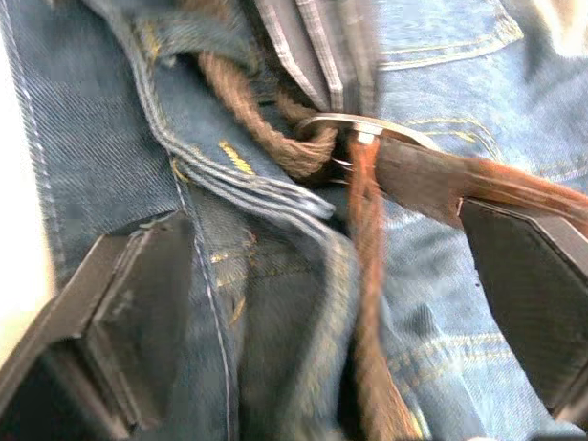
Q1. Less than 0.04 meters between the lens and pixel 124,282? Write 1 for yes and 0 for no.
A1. 0

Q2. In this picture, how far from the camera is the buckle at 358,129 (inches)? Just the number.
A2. 4.3

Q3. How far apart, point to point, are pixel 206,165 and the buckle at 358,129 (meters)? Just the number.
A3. 0.045

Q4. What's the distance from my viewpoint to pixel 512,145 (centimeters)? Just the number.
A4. 17.9

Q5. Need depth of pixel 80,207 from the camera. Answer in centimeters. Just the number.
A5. 11.3

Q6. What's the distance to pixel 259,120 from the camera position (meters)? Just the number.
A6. 0.117

